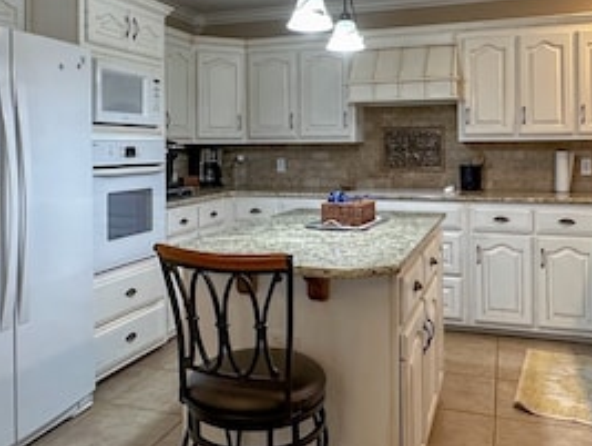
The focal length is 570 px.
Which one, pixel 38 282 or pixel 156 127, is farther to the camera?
pixel 156 127

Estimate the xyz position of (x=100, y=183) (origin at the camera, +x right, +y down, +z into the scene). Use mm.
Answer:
(-1047, -239, 3091)

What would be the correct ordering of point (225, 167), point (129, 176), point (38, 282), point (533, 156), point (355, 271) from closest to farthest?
1. point (355, 271)
2. point (38, 282)
3. point (129, 176)
4. point (533, 156)
5. point (225, 167)

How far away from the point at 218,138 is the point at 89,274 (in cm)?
213

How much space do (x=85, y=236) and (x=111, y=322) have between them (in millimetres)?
652

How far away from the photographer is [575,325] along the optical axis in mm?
3794

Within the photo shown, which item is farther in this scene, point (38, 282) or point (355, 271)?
point (38, 282)

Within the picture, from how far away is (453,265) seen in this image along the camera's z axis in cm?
403

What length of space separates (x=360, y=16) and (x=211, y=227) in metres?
2.13

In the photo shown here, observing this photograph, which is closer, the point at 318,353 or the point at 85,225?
the point at 318,353

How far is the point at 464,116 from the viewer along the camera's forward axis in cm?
420

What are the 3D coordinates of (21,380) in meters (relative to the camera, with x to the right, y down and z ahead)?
(-1.18, 0.65, 2.61)

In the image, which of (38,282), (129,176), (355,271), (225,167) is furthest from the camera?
(225,167)

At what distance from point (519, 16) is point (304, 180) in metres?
2.21

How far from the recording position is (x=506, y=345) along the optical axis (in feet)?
12.7

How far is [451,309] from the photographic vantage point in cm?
409

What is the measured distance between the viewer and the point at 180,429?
284 cm

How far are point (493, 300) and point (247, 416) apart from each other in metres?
2.73

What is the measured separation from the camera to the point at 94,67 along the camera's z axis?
3005mm

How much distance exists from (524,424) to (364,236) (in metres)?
1.30

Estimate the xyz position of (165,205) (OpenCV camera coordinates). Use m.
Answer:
(-0.86, -0.15, 3.79)

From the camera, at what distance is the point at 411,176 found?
4704 mm

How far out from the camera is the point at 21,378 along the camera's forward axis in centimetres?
260
